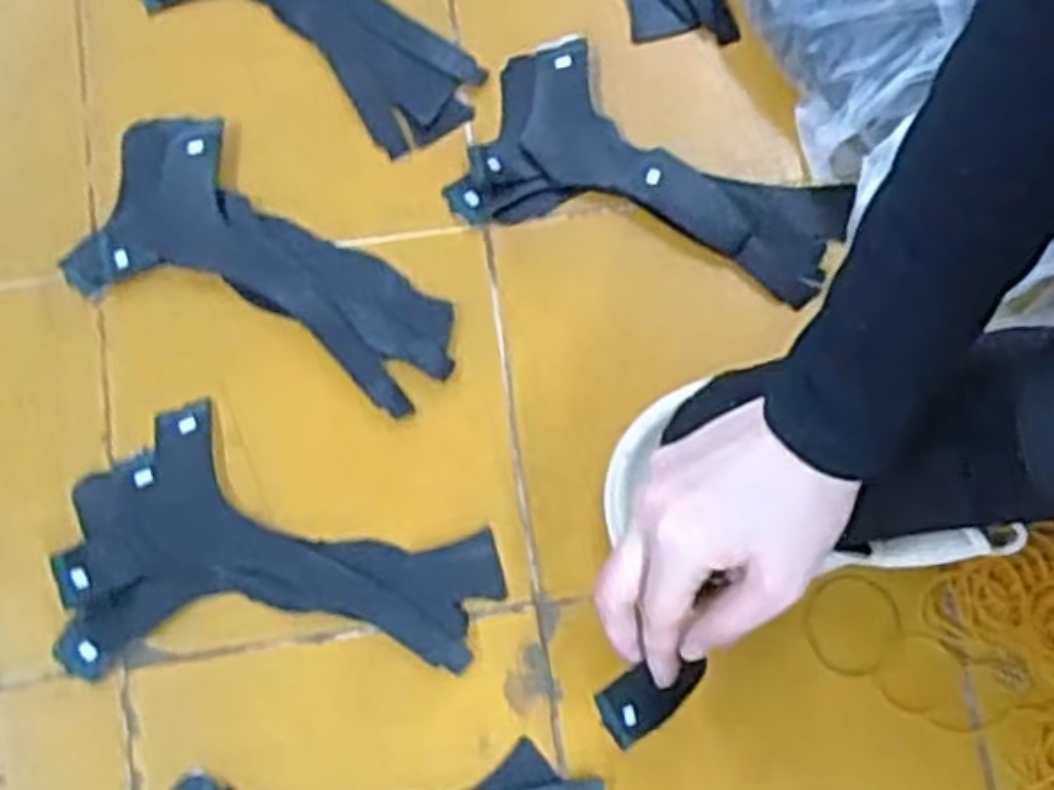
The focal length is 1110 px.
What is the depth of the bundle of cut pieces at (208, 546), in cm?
53.7
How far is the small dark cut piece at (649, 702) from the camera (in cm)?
47.8
